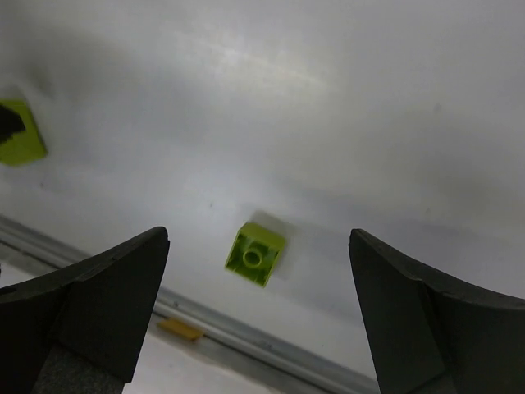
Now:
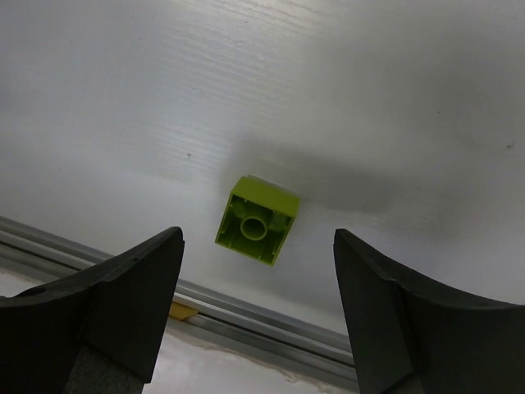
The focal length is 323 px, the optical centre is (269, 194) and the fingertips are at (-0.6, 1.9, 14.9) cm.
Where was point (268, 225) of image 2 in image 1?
[262, 257]
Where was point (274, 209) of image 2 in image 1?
[267, 245]
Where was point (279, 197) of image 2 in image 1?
[271, 237]
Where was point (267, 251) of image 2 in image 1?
[261, 276]
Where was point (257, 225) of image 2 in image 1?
[254, 256]
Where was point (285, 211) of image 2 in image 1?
[274, 246]
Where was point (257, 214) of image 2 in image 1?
[255, 249]
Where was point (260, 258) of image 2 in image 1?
[255, 282]
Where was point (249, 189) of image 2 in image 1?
[251, 230]
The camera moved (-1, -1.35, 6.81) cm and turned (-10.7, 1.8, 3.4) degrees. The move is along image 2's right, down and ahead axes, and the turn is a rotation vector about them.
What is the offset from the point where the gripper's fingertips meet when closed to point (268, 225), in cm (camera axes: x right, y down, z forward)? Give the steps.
In image 1: (262, 257)
Lens distortion: small
With the camera's turn undone = (262, 257) rotated by (10.7, -1.8, -3.4) degrees = (254, 197)
Parallax in y = 197 - 225 = -28 px
Pixels from centre = 197 - 194 = 3 px
Depth = (focal length * move down - pixels from centre * move ahead) / parallax = (323 * (-1.35) - 3 * 6.81) / (-28) = (-436.05 - 20.43) / (-28) = -456.48 / (-28) = 16.3 cm
Right of the camera = (x - centre x) * depth / focal length = (268 - 269) * 16.3 / 323 = -0.1 cm
Down from the camera = (y - centre y) * depth / focal length = (225 - 194) * 16.3 / 323 = 1.6 cm
From the fingertips = (right, down, depth) - fingertips = (-0.1, 1.6, 16.3) - (-0.6, 1.9, 14.9) = (0.5, -0.3, 1.4) cm
Is that point where the fingertips would close? maybe
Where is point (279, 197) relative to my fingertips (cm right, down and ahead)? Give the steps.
In image 1: (271, 237)
Lens distortion: small
With the camera's turn undone = (271, 237) rotated by (10.7, -1.8, -3.4) degrees = (262, 177)
Parallax in y = 177 - 197 = -20 px
Pixels from centre = 177 - 194 = -17 px
Depth = (focal length * move down - pixels from centre * move ahead) / parallax = (323 * (-1.35) - (-17) * 6.81) / (-20) = (-436.05 - (-115.77)) / (-20) = -320.28 / (-20) = 16.0 cm
Right of the camera = (x - centre x) * depth / focal length = (279 - 269) * 16.0 / 323 = 0.5 cm
Down from the camera = (y - centre y) * depth / focal length = (197 - 194) * 16.0 / 323 = 0.1 cm
From the fingertips = (right, down, depth) - fingertips = (0.5, 0.1, 16.0) - (-0.6, 1.9, 14.9) = (1.1, -1.8, 1.1) cm
Is that point where the fingertips would close? no
